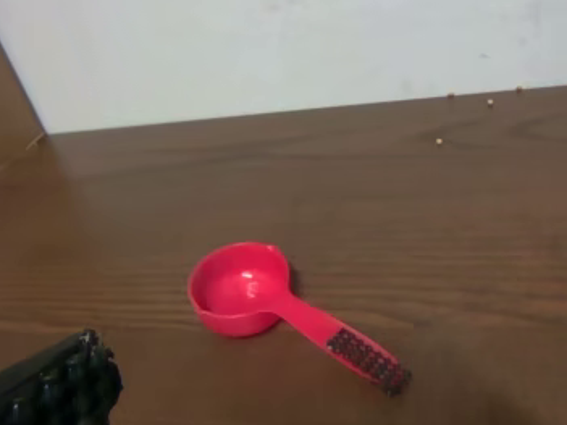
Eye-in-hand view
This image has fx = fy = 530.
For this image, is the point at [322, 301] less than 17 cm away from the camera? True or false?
False.

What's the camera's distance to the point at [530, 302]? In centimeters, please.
About 30.3 cm.

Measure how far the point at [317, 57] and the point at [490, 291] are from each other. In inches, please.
About 14.4 in.

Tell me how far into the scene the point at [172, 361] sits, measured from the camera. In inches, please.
About 13.5 in.

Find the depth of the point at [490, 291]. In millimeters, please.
About 320 mm.

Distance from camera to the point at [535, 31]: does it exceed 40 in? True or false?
False.

